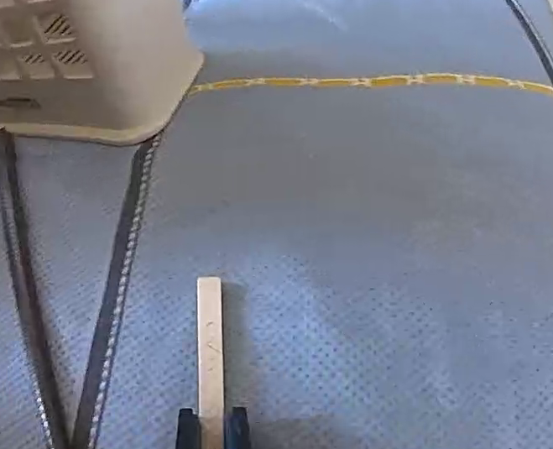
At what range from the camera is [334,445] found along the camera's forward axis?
4.63 inches

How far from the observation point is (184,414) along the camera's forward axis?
117 mm

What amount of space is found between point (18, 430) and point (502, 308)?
143 millimetres

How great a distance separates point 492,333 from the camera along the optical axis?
13.0 cm

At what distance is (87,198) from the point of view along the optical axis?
17.5 cm

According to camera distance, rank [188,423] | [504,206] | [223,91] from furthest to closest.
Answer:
[223,91]
[504,206]
[188,423]

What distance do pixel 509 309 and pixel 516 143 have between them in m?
0.066

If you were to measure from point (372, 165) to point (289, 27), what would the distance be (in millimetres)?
89

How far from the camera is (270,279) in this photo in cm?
14.7

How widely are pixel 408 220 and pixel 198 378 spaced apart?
0.078 metres

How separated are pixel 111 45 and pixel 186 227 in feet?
0.218

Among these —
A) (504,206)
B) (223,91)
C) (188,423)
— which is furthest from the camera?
(223,91)

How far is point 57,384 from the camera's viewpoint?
0.442ft

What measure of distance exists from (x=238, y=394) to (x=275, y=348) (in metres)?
0.016

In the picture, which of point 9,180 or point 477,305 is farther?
point 9,180

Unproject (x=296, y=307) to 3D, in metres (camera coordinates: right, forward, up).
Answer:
(0.006, 0.141, -0.023)

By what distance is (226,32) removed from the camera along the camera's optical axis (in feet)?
0.731

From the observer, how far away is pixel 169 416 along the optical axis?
0.415ft

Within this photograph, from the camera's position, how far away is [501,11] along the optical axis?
21.8 cm

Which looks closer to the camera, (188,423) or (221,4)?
(188,423)

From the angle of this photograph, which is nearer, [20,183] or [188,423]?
[188,423]

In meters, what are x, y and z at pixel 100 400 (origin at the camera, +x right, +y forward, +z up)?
(-0.049, 0.131, -0.048)

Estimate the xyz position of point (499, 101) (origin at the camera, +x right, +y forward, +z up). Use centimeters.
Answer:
(8.6, 18.1, 4.8)
